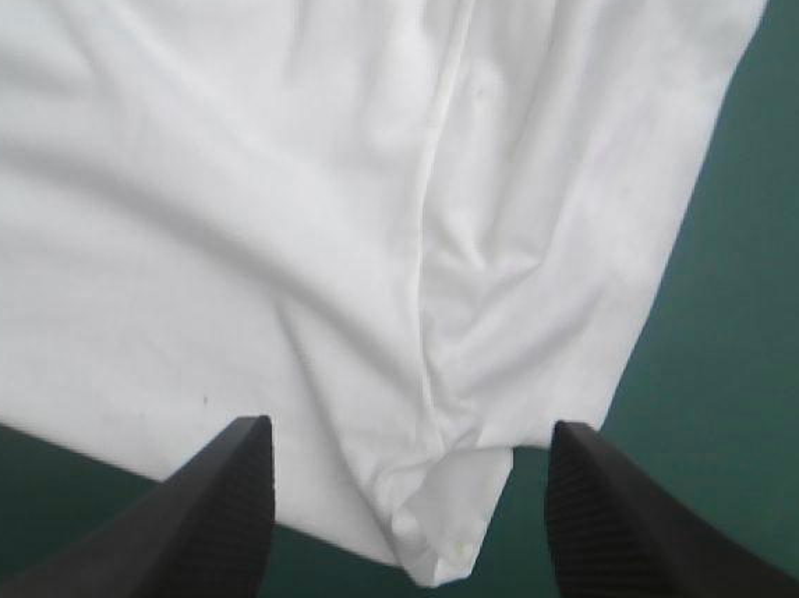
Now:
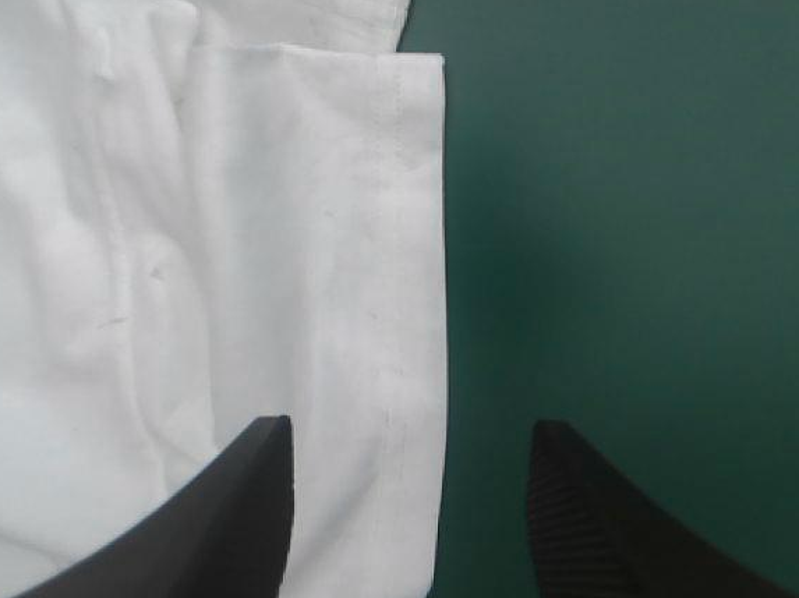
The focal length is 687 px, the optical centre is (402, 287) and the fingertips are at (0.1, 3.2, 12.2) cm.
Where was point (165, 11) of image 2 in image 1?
out of view
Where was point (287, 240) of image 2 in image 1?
[586, 106]
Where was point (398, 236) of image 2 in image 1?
[671, 132]
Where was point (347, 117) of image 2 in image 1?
[677, 16]
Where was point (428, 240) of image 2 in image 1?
[695, 144]
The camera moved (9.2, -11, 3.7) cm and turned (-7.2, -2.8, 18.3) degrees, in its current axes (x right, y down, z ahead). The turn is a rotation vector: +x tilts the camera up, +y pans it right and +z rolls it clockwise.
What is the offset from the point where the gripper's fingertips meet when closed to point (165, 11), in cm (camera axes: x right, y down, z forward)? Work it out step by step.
In image 1: out of view, so can't triangulate
Estimated depth: about 22.8 cm
Right of the camera: about -7.8 cm
Down from the camera: about -9.0 cm
From the fingertips = (right, down, depth) - fingertips = (-7.8, -9.0, 22.8) - (0.1, 3.2, 12.2) = (-7.9, -12.2, 10.6) cm
Between the fingers? no
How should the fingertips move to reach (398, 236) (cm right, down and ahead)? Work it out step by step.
In image 1: (671, 132)
Lens distortion: small
With the camera's turn undone = (671, 132) rotated by (7.2, 2.8, -18.3) degrees = (642, -53)
Shift in y = -53 - 236 = -289 px
Pixels from centre = -53 - 287 = -340 px
Depth = (focal length * move down - pixels from centre * move ahead) / shift = (687 * (-11) - (-340) * 3.7) / (-289) = (-7557 - (-1258)) / (-289) = -6299 / (-289) = 21.8 cm
Right of the camera = (x - centre x) * depth / focal length = (398 - 402) * 21.8 / 687 = -0.1 cm
Down from the camera = (y - centre y) * depth / focal length = (236 - 287) * 21.8 / 687 = -1.6 cm
From the fingertips = (right, down, depth) - fingertips = (-0.1, -1.6, 21.8) - (0.1, 3.2, 12.2) = (-0.2, -4.8, 9.6) cm
Between the fingers? no
